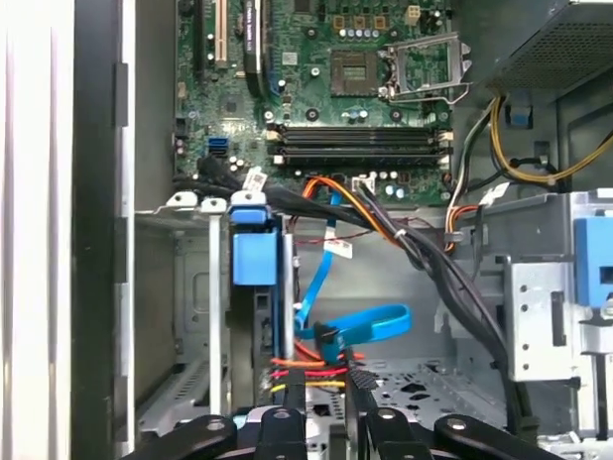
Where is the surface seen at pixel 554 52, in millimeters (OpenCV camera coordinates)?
(171, -123, 272)

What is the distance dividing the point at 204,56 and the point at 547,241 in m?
0.30

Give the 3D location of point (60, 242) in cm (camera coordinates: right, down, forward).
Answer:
(-22.4, 1.1, 35.2)

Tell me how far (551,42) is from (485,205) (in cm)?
11.3

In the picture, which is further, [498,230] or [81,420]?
[498,230]

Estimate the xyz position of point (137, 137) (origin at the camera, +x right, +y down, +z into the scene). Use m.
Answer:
(-0.104, -0.057, 0.242)

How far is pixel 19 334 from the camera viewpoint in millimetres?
345

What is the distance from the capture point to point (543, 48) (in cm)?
26.6

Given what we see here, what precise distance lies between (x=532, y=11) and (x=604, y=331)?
198 mm

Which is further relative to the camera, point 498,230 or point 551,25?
point 498,230

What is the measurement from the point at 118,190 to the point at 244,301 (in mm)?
83

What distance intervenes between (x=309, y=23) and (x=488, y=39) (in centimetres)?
15.1

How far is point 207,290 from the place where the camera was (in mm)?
351

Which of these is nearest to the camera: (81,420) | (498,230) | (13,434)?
(81,420)

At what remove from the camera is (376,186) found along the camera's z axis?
0.35 meters

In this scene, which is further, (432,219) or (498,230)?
(432,219)

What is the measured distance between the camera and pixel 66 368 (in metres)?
0.35

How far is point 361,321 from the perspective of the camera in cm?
22.9

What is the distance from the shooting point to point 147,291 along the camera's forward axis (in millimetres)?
275

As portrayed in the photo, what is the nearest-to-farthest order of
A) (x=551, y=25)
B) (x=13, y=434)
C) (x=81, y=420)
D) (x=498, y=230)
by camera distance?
1. (x=81, y=420)
2. (x=551, y=25)
3. (x=498, y=230)
4. (x=13, y=434)

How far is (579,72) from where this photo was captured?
0.30m

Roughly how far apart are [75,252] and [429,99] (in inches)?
11.57

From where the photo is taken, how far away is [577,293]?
203 millimetres
